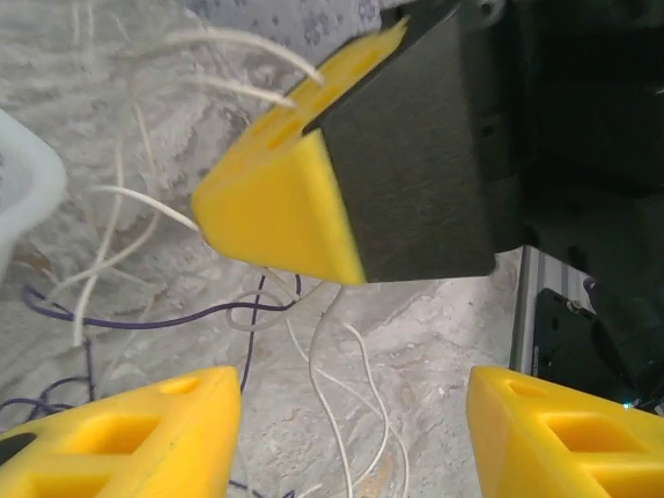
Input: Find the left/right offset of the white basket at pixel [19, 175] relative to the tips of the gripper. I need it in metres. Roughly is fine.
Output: With respect to the gripper tips, the lateral displacement of the white basket at pixel [19, 175] is 0.17 m left.
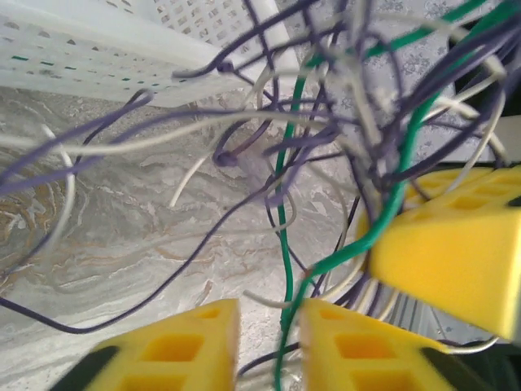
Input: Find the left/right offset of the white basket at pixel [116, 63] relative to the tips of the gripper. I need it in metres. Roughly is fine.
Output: With respect to the gripper tips, the lateral displacement of the white basket at pixel [116, 63] is 0.08 m left.
